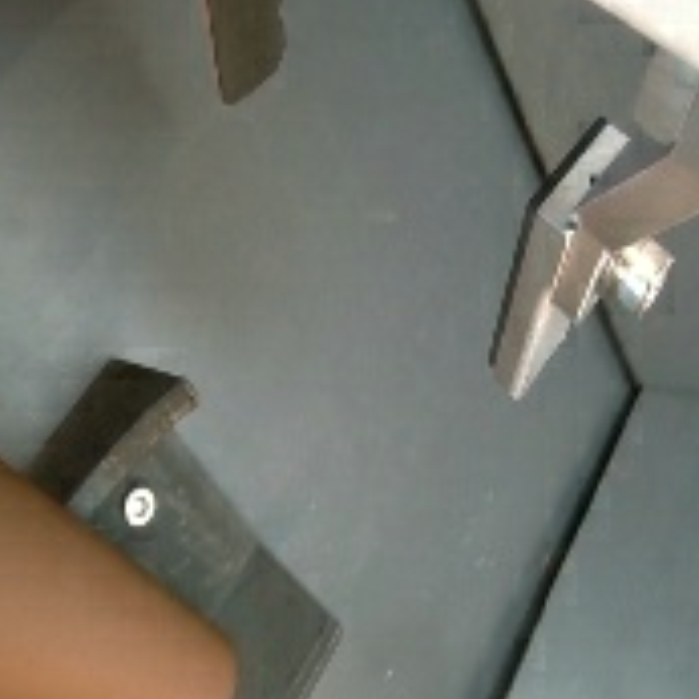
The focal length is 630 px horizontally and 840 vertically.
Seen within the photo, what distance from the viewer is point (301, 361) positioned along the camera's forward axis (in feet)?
0.850

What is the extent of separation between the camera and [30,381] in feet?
0.667

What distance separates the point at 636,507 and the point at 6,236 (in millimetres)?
323

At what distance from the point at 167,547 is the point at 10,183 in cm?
10.6

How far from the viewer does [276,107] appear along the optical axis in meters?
0.249

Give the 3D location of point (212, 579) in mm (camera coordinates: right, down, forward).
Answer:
(-51, 64, 234)

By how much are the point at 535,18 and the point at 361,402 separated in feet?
0.530

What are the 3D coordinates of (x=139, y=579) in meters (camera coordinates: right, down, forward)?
(-0.054, 0.044, 0.163)

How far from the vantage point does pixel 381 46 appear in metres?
0.277

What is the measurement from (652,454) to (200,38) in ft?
0.972

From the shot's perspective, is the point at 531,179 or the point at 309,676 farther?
the point at 531,179

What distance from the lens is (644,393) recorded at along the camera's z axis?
37.8 centimetres

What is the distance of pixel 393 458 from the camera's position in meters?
0.288

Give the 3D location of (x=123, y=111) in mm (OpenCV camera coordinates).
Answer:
(-79, -63, 216)

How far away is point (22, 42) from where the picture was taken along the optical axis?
198mm

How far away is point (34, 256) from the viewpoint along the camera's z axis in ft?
0.664

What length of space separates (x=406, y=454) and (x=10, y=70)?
19.4 cm

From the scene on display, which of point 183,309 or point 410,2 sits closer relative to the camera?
point 183,309

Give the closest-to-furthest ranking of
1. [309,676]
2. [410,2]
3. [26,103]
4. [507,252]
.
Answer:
[26,103], [309,676], [410,2], [507,252]

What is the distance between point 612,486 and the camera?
0.357 m

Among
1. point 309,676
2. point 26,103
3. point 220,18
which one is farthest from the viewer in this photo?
point 309,676

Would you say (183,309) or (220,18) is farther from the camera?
(183,309)

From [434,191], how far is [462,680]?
0.181m
